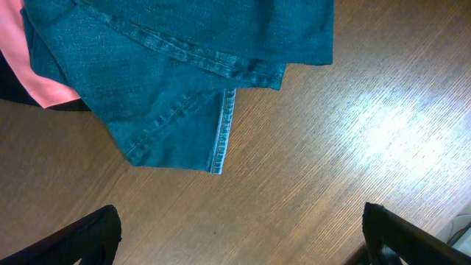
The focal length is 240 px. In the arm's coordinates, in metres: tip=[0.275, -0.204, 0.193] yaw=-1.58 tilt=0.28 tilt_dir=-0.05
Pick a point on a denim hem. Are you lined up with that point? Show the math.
Denim hem: at (221, 143)
Going straight down, the gripper lands at: (232, 135)
Gap right in the picture ~ -0.013 m
Gap up in the picture ~ -0.008 m
Picture right, in the arm's axes = (cos(yaw), sin(yaw)) = (cos(-1.58), sin(-1.58)) = (-0.009, -1.000)
Picture up, in the arm's axes = (-sin(yaw), cos(yaw)) = (1.000, -0.009)
Move = gap right * picture right + gap up * picture up = -0.013 * (-0.009, -1.000) + (-0.008) * (1.000, -0.009) = (-0.008, 0.013) m
Target = tip + move = (0.275, -0.204) + (-0.008, 0.013) = (0.267, -0.191) m
Length of the move = sqrt((-0.008)**2 + 0.013**2) = 0.015 m
Lined up (within 0.02 m)? 0.015 < 0.02, so yes
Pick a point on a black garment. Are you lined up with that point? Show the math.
Black garment: at (13, 93)
Going straight down, the gripper lands at: (232, 135)
Gap right in the picture ~ -0.219 m
Gap up in the picture ~ 0.051 m
Picture right, in the arm's axes = (cos(yaw), sin(yaw)) = (cos(-1.58), sin(-1.58)) = (-0.009, -1.000)
Picture up, in the arm's axes = (-sin(yaw), cos(yaw)) = (1.000, -0.009)
Move = gap right * picture right + gap up * picture up = -0.219 * (-0.009, -1.000) + 0.051 * (1.000, -0.009) = (0.053, 0.219) m
Target = tip + move = (0.275, -0.204) + (0.053, 0.219) = (0.328, 0.015) m
Length of the move = sqrt(0.053**2 + 0.219**2) = 0.225 m
Lined up (within 0.02 m)? 0.225 >= 0.02, so no
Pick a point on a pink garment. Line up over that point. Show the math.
Pink garment: at (51, 94)
Going straight down, the gripper lands at: (232, 135)
Gap right in the picture ~ -0.181 m
Gap up in the picture ~ 0.049 m
Picture right, in the arm's axes = (cos(yaw), sin(yaw)) = (cos(-1.58), sin(-1.58)) = (-0.009, -1.000)
Picture up, in the arm's axes = (-sin(yaw), cos(yaw)) = (1.000, -0.009)
Move = gap right * picture right + gap up * picture up = -0.181 * (-0.009, -1.000) + 0.049 * (1.000, -0.009) = (0.051, 0.181) m
Target = tip + move = (0.275, -0.204) + (0.051, 0.181) = (0.326, -0.023) m
Length of the move = sqrt(0.051**2 + 0.181**2) = 0.188 m
Already lined up (within 0.02 m)? 0.188 >= 0.02, so no
